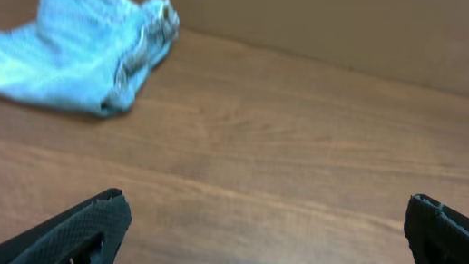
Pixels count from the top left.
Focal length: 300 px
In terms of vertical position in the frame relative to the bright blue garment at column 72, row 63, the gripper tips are further down.
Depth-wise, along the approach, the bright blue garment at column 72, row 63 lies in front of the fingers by 11.0 in.
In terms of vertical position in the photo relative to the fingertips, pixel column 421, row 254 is further down.
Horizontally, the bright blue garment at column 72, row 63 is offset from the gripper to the left.
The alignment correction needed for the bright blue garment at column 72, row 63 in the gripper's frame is 9.7 in to the left and 1.8 in down.
